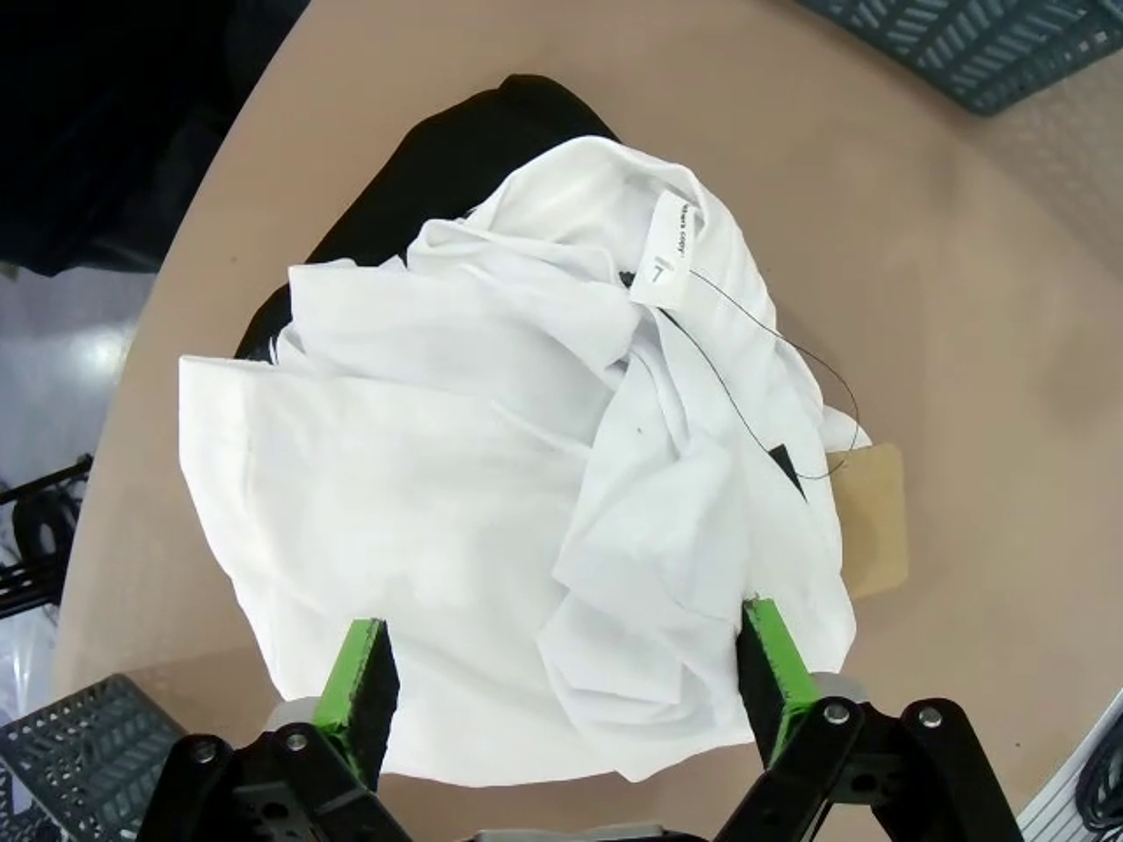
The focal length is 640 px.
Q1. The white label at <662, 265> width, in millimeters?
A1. 13 mm

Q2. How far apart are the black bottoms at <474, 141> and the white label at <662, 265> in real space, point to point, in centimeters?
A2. 10.8 cm

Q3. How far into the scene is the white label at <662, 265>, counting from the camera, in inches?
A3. 6.7 in

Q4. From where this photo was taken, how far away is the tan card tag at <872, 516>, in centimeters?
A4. 20.5 cm

